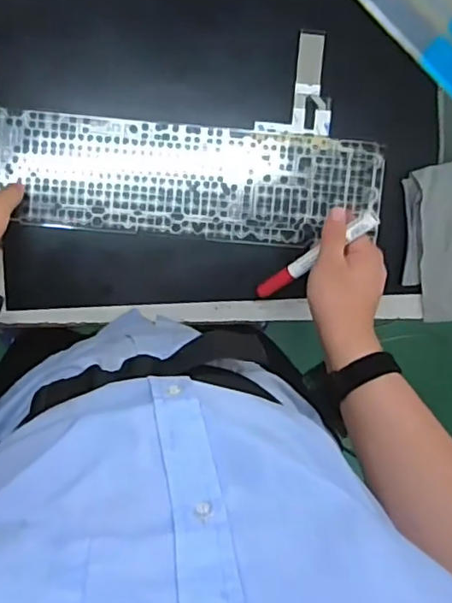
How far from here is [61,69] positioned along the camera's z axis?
58.8cm

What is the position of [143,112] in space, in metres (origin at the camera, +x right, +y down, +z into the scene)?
(-0.090, -0.206, 0.609)

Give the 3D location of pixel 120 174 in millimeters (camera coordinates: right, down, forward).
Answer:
(-114, -138, 610)

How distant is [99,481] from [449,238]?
0.507m

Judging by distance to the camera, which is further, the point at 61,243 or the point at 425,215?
the point at 425,215

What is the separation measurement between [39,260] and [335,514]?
42.4 cm

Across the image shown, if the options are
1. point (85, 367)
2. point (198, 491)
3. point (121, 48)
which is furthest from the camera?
point (121, 48)

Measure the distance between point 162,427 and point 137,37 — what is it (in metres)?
0.431

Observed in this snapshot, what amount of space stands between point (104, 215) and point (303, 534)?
41.3 centimetres

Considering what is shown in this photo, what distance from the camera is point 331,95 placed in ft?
2.134

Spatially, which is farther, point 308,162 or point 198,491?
point 308,162

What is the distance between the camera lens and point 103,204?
24.01 inches

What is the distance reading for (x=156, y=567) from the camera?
275mm

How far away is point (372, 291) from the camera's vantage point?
0.568m

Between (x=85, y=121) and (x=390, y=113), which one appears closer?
(x=85, y=121)

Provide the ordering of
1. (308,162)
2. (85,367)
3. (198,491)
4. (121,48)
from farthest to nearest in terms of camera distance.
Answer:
(308,162) → (121,48) → (85,367) → (198,491)

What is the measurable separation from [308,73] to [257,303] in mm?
260

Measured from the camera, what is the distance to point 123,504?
320 mm

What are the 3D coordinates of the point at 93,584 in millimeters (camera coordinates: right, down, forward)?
(-59, 126, 259)

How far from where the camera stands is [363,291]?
0.558 meters

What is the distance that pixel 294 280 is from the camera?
23.98 inches

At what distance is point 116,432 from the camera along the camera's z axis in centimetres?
35.2

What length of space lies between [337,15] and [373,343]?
356 millimetres
